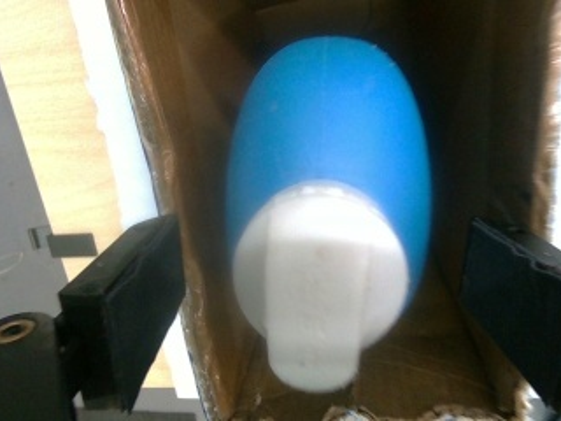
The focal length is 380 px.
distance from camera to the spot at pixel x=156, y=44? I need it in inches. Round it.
The spot at pixel x=156, y=44 sits about 4 inches away.
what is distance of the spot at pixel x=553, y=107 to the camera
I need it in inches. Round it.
I'd estimate 3 inches.
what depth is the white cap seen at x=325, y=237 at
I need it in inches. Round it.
Roughly 2 inches.
